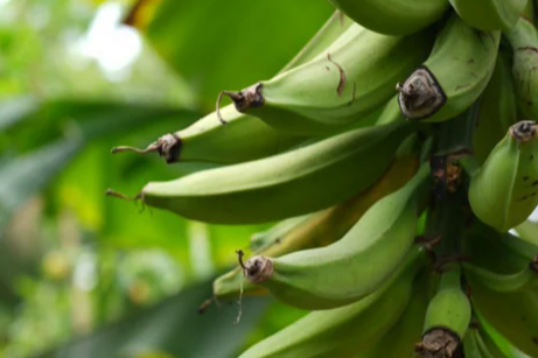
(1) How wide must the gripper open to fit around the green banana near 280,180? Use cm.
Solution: 3.4 centimeters.
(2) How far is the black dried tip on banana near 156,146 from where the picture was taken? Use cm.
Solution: 85.8 centimeters.
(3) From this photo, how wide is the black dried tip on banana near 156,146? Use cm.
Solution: 1.4 centimeters.
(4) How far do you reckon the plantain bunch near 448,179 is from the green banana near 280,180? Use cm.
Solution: 9.4 centimeters.
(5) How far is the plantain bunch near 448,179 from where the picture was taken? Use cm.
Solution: 88.9 centimeters.
